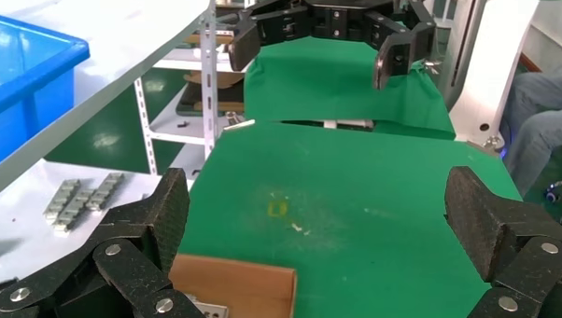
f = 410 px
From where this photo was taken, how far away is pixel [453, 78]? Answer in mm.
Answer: ~1885 millimeters
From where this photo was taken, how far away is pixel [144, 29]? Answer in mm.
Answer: ~615 millimeters
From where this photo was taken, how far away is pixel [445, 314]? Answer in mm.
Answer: ~539 millimeters
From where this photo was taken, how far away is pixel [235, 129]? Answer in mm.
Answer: ~925 millimeters
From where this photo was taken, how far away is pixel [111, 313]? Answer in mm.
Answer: ~106 millimeters
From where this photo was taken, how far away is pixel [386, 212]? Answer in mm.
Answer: ~706 millimeters
